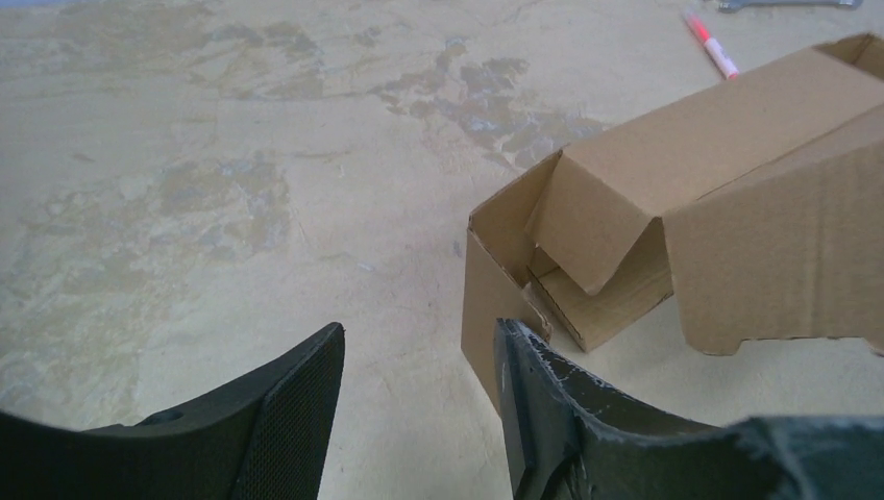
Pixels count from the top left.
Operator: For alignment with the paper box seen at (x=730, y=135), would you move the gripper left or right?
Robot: Right.
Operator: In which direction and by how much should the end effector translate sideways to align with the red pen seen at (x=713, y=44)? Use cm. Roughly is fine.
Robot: Right: 24 cm.
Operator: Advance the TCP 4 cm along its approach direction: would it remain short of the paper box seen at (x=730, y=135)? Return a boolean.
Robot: True
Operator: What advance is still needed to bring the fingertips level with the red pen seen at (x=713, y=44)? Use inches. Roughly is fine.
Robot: 12 in.
